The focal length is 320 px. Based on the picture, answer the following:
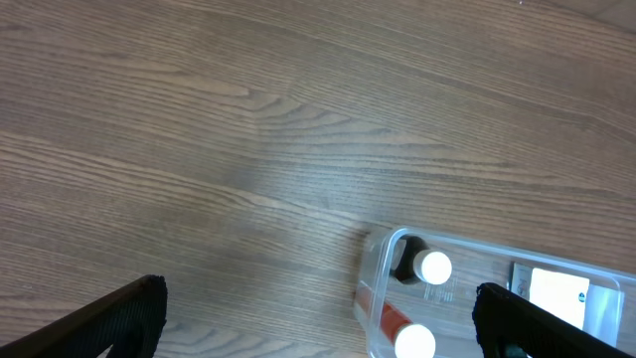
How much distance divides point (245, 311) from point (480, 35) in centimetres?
48.4

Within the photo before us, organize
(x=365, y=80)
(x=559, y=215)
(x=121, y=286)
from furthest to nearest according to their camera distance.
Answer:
(x=559, y=215)
(x=365, y=80)
(x=121, y=286)

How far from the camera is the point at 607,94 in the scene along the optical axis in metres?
0.484

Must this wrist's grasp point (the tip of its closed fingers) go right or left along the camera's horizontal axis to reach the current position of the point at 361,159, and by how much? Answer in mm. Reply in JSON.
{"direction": "right", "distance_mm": 54}

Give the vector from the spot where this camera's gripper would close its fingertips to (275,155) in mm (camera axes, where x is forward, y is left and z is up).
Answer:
(299, 52, 63)

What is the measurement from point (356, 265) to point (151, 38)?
1.208 feet

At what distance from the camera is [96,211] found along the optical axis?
1.169 ft

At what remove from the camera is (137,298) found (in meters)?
0.081

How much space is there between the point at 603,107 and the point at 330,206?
0.445 m

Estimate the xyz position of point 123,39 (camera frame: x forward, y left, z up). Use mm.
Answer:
(375, 230, 165)

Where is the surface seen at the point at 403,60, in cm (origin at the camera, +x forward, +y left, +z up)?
(43.2, -11.4, 16.0)

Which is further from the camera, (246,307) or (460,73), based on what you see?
(460,73)

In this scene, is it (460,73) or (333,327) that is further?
(460,73)

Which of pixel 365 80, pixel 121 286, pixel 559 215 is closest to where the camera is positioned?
pixel 121 286

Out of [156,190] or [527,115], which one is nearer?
[156,190]

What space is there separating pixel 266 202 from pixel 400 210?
17.0 cm

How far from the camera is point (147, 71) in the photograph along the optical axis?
1.236ft

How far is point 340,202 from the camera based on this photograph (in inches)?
15.86

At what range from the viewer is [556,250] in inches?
17.71

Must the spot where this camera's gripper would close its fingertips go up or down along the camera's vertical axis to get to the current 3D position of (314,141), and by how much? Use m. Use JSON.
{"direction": "up", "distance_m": 0.081}

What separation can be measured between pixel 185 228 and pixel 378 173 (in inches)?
9.52

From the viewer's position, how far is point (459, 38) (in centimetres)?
44.9

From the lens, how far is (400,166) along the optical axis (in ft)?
1.378

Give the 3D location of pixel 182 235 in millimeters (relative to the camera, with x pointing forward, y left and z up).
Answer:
(369, 157, -64)

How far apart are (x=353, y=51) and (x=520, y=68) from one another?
0.249m

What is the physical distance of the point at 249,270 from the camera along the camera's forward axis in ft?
1.242

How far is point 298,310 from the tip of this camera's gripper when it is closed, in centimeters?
31.5
